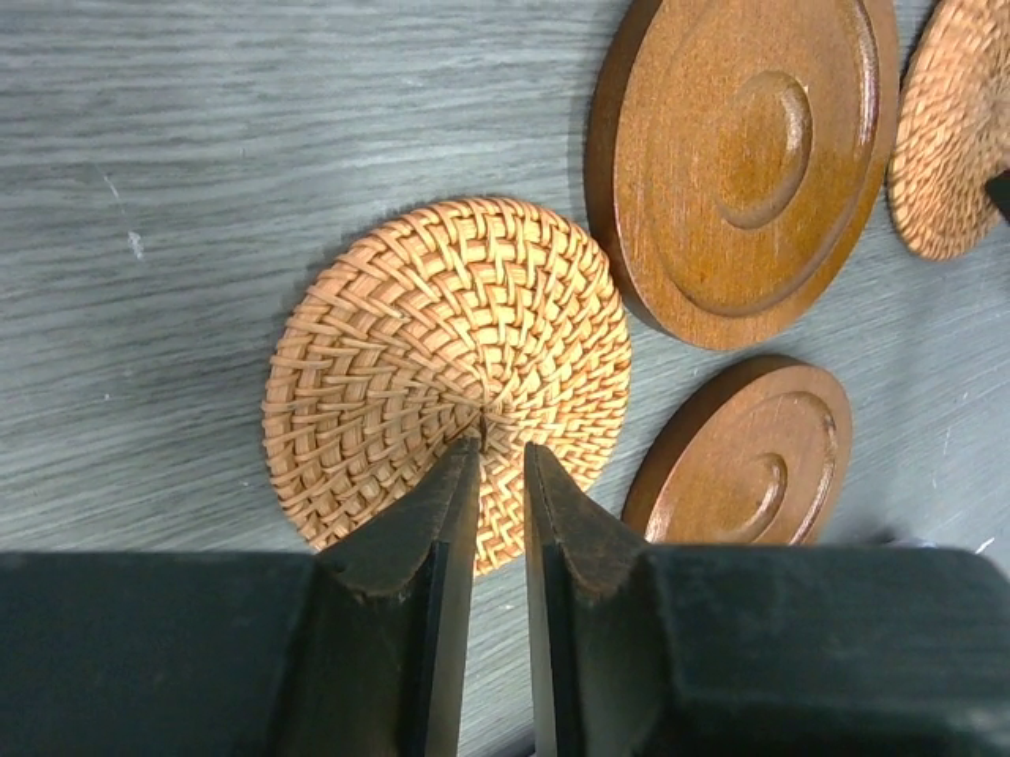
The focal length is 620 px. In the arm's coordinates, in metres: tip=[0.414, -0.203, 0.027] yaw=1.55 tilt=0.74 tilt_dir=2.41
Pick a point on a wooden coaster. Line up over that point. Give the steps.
Wooden coaster: pixel (745, 469)
Going straight down, the gripper lands at: (490, 446)
Error right in the image ≈ 0.106 m
Error up in the image ≈ -0.035 m
Image right, in the arm's axes = (cos(yaw), sin(yaw)) = (cos(1.55), sin(1.55)) = (0.021, 1.000)
Image up, in the arm's axes = (-sin(yaw), cos(yaw)) = (-1.000, 0.021)
Move = error right · image right + error up · image up = 0.106 · (0.021, 1.000) + (-0.035) · (-1.000, 0.021) = (0.037, 0.105) m
New position = tip + move = (0.414, -0.203) + (0.037, 0.105) = (0.451, -0.098) m
Length of the move = √(0.037² + 0.105²) = 0.111 m
Lined up already (within 0.02 m)? 0.111 ≥ 0.02, so no
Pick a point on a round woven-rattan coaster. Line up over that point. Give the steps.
Round woven-rattan coaster: pixel (471, 316)
Going straight down, the gripper lands at: (490, 446)
Error right in the image ≈ -0.006 m
Error up in the image ≈ 0.033 m
Image right, in the arm's axes = (cos(yaw), sin(yaw)) = (cos(1.55), sin(1.55)) = (0.021, 1.000)
Image up, in the arm's axes = (-sin(yaw), cos(yaw)) = (-1.000, 0.021)
Move = error right · image right + error up · image up = -0.006 · (0.021, 1.000) + 0.033 · (-1.000, 0.021) = (-0.033, -0.005) m
New position = tip + move = (0.414, -0.203) + (-0.033, -0.005) = (0.381, -0.208) m
Length of the move = √((-0.033)² + (-0.005)²) = 0.033 m
Lined up already (within 0.02 m)? 0.033 ≥ 0.02, so no
